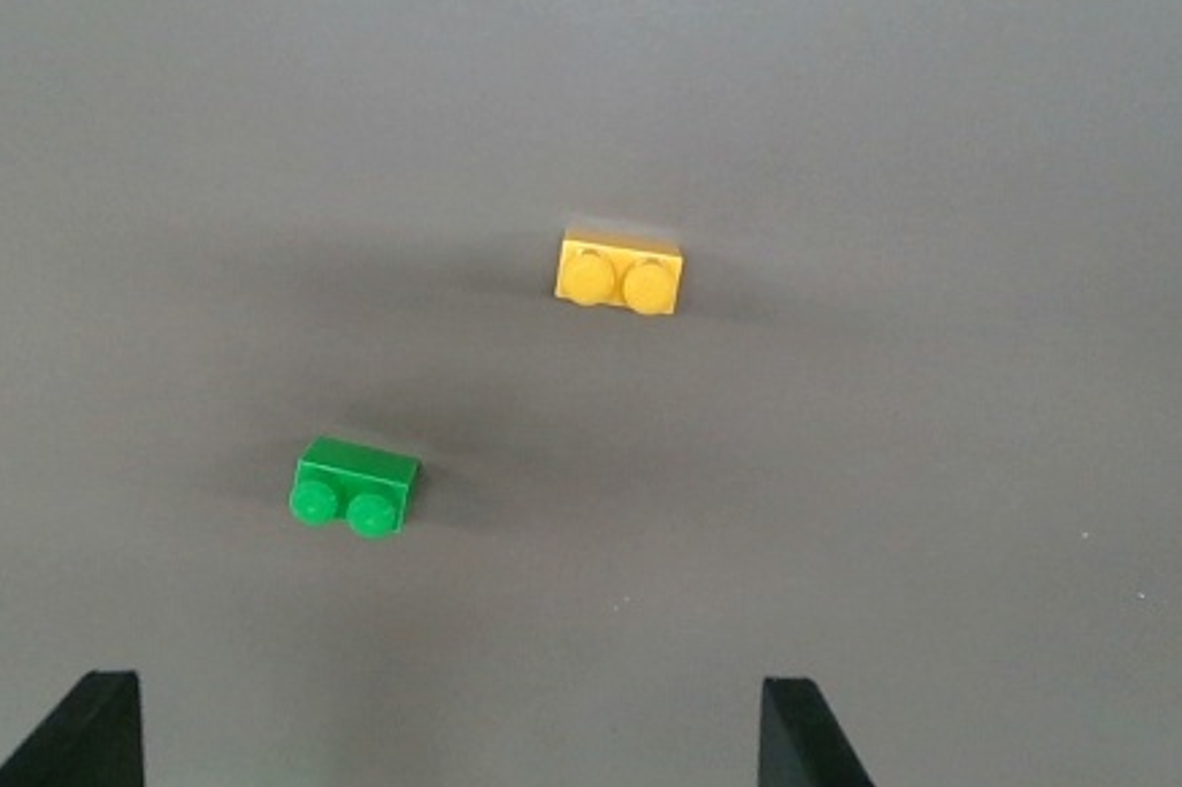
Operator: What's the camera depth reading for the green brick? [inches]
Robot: The range from the camera to the green brick is 23.1 inches.
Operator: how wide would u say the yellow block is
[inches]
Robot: The yellow block has a width of 1.4 inches.
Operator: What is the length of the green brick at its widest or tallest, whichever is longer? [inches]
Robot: The true length of the green brick, not its pixel size, is 2.5 inches.
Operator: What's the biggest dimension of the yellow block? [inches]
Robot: The longest visible dimension of the yellow block is 2.3 inches.
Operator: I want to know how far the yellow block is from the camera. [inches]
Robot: Relative to the camera, the yellow block sits at a depth of 21.3 inches.
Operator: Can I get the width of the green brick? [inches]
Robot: Side to side, the width of the green brick is about 1.6 inches.
